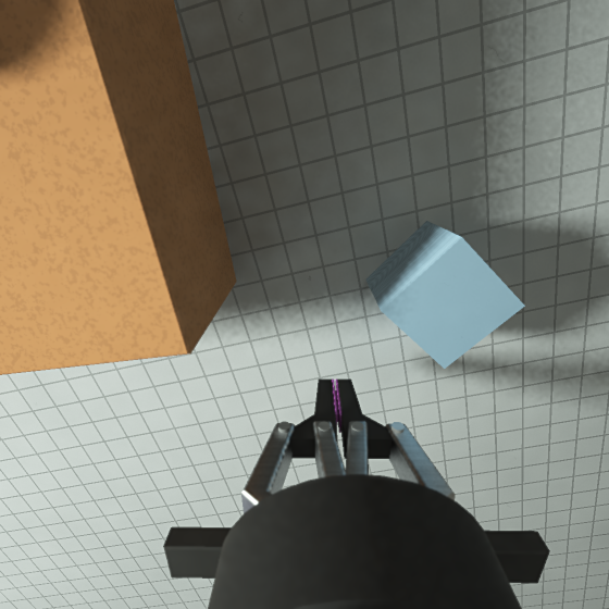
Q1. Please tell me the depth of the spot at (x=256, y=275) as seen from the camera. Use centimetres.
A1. about 17.4 cm

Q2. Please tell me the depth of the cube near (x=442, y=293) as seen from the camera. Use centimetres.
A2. about 13.3 cm

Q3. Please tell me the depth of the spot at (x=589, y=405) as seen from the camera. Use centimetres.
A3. about 20.2 cm

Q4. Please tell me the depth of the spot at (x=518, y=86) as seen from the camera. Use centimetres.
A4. about 14.1 cm

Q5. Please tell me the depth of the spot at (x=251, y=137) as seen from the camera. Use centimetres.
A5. about 15.0 cm

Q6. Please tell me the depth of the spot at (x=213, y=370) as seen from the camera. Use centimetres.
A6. about 19.7 cm

